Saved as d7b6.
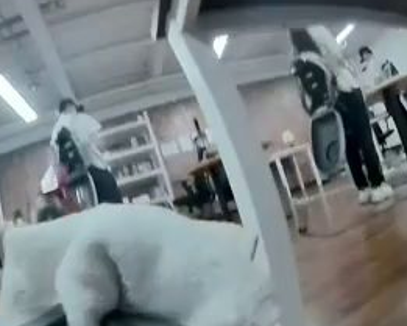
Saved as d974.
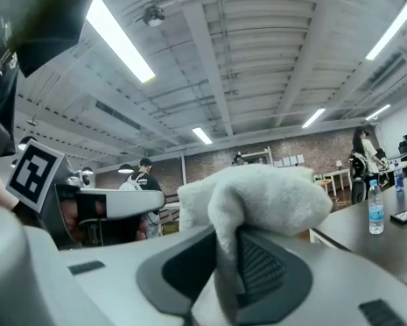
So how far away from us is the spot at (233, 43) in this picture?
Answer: 1.54 m.
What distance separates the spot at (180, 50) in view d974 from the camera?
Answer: 1.67 m.
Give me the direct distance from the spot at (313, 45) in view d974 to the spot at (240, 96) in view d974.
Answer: 1.94 m.
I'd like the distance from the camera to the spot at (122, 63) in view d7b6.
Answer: 4.03 m.
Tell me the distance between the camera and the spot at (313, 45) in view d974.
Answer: 1.11 m.
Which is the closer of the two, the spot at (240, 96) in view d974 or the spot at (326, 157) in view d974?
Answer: The spot at (240, 96) in view d974.
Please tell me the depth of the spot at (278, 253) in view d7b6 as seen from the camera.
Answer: 0.39 m.
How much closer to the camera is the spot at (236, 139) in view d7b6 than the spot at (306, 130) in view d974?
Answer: 3.65 m.
